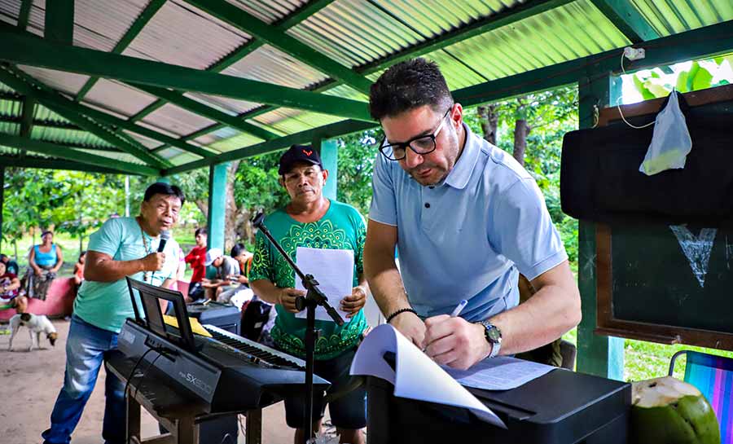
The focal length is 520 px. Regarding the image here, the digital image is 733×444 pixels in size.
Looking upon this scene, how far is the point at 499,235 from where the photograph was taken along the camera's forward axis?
4.28ft

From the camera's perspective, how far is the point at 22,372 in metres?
5.33

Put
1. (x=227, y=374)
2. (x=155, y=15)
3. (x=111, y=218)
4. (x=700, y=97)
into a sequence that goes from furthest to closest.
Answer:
1. (x=155, y=15)
2. (x=111, y=218)
3. (x=700, y=97)
4. (x=227, y=374)

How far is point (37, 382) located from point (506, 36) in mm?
5206

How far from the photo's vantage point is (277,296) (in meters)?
2.35

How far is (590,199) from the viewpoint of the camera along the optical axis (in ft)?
8.45

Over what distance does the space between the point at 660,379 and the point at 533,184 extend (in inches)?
20.8

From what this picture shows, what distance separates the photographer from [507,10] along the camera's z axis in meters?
2.87

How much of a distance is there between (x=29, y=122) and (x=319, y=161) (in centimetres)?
724

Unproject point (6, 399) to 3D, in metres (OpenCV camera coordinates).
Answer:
(-3.12, 1.54, 4.48)

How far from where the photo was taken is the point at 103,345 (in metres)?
2.97

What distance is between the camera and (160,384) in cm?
193

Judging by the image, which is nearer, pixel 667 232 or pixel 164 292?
pixel 164 292

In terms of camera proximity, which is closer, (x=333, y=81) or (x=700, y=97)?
(x=700, y=97)

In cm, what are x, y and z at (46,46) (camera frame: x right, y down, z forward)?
(-192, -105, 308)

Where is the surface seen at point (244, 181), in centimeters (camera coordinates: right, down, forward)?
(-319, -107, 1353)

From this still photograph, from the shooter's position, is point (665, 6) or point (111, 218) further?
point (111, 218)

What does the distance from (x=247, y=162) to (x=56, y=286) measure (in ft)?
19.3

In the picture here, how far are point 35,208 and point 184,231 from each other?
5513 millimetres

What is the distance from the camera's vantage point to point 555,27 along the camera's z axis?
9.26 ft

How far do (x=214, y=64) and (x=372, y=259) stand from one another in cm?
414

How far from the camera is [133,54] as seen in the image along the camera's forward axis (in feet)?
18.1

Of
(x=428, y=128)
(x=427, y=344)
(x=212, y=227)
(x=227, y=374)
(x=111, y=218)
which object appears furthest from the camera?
(x=212, y=227)
